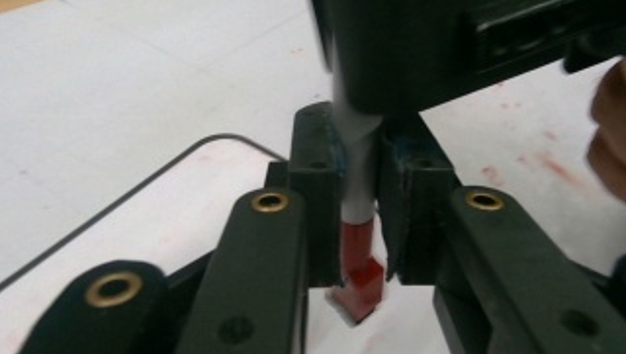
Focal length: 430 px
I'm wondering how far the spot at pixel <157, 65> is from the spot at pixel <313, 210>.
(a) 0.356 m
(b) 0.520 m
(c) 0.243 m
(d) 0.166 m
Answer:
c
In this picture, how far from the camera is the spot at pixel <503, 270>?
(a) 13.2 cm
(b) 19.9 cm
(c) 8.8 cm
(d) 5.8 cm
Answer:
d
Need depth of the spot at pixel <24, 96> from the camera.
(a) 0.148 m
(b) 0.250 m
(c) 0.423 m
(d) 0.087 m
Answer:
b
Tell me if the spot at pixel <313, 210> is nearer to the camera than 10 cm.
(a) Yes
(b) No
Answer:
a
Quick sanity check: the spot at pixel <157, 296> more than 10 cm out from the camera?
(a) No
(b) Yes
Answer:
a
